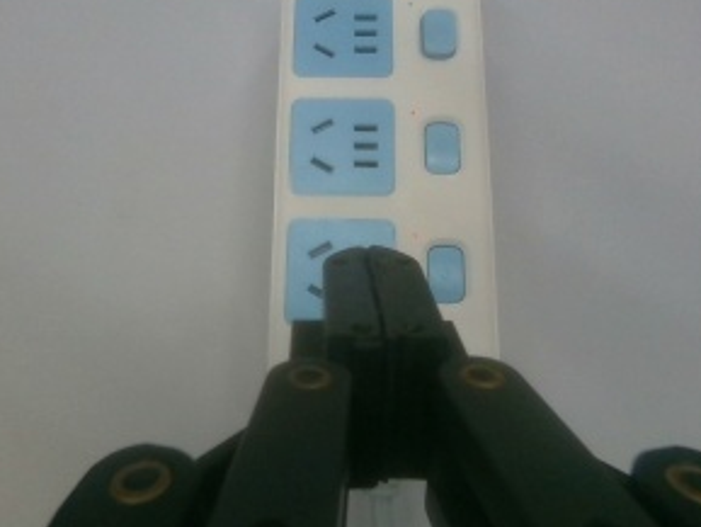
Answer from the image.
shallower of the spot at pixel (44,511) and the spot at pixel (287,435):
The spot at pixel (287,435)
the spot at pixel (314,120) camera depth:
18 centimetres
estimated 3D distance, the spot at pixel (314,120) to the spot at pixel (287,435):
13 centimetres
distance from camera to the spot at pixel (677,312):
20 centimetres
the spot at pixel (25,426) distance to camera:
18 centimetres
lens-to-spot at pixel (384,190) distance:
17 centimetres
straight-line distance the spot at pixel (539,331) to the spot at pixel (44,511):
18 centimetres
